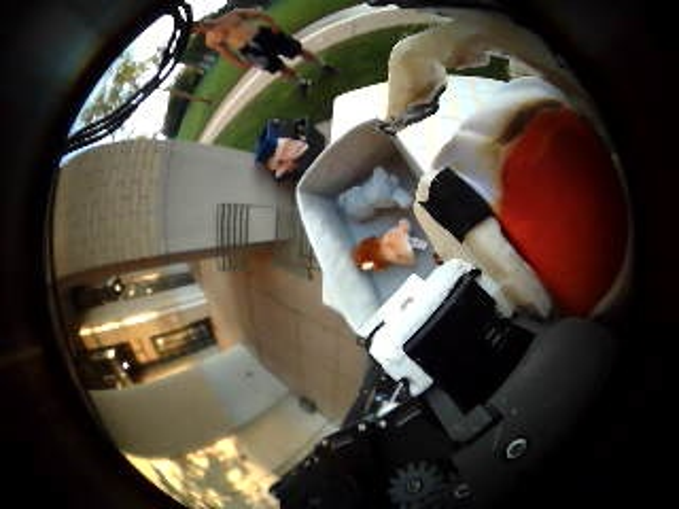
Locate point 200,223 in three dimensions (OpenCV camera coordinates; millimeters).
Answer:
(-1008, -193, 928)

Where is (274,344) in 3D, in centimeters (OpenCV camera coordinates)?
(-109.5, 159.0, 236.6)

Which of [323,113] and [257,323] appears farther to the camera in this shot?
[257,323]

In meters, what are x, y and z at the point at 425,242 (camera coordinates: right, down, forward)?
(0.193, -0.017, 0.339)

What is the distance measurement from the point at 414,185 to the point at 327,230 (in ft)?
0.742

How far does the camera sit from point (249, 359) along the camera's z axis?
3.069 m

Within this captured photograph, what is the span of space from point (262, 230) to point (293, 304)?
3.331ft

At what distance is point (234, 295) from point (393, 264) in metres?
3.750

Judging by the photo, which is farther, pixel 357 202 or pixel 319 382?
pixel 319 382

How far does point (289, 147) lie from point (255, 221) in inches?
27.34

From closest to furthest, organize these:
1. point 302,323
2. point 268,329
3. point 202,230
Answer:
1. point 202,230
2. point 302,323
3. point 268,329

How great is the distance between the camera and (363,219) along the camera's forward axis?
40.3 cm

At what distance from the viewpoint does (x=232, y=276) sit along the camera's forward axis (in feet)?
9.780

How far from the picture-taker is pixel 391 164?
0.356 m

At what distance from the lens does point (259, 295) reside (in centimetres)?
238.1

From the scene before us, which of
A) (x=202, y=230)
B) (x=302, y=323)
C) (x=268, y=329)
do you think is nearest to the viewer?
(x=202, y=230)

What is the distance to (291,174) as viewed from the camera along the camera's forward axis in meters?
1.366

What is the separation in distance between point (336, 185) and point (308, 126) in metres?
1.154

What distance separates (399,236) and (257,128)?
2908 mm

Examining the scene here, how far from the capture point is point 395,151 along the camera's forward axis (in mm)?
330

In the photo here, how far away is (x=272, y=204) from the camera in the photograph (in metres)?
1.424

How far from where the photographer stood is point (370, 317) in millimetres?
344

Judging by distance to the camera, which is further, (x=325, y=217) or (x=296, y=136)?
(x=296, y=136)
